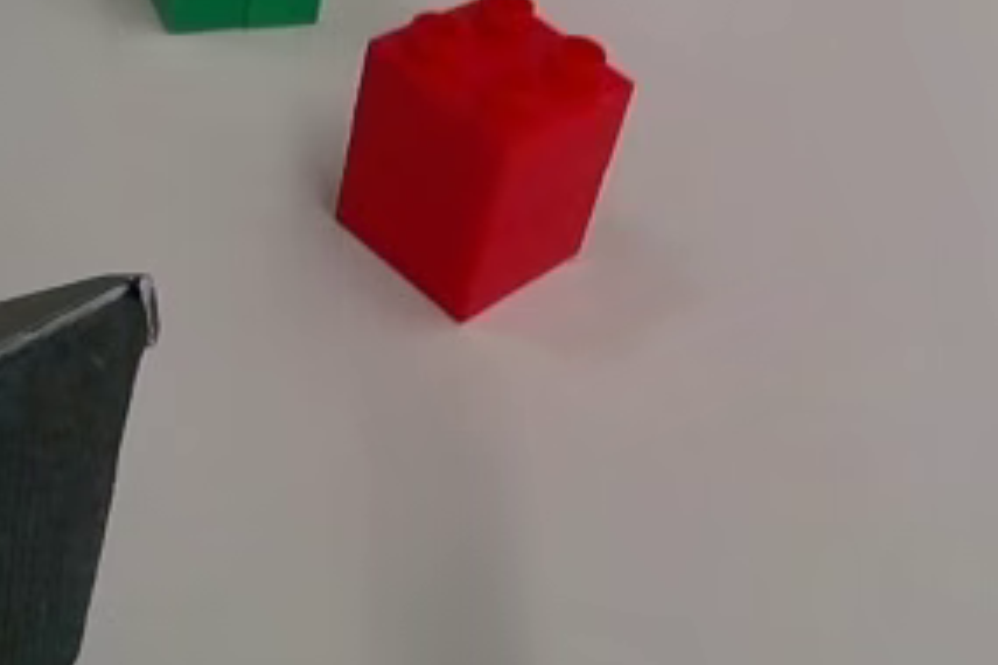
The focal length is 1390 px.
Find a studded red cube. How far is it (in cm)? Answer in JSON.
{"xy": [484, 134], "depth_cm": 20.6}
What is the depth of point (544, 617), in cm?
18.4
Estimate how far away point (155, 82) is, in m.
0.253
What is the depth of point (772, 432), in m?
0.222
